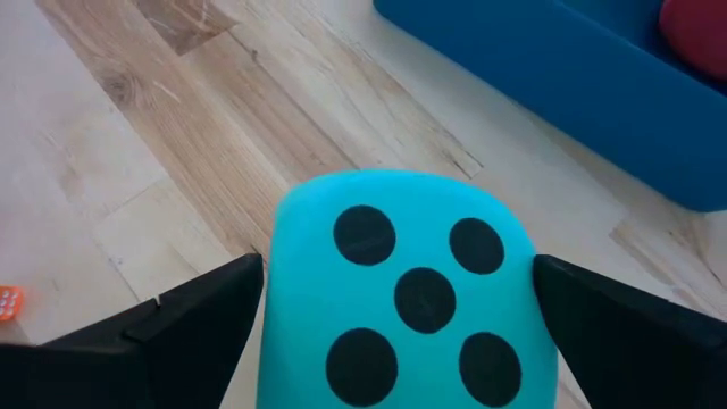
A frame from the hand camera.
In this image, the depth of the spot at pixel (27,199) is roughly 0.180 m.
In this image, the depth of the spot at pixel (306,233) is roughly 0.097 m.
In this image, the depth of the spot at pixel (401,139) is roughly 0.203 m.
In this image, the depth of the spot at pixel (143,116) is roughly 0.198 m.
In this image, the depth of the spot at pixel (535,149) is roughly 0.205 m.
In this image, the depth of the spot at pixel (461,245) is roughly 0.101 m.
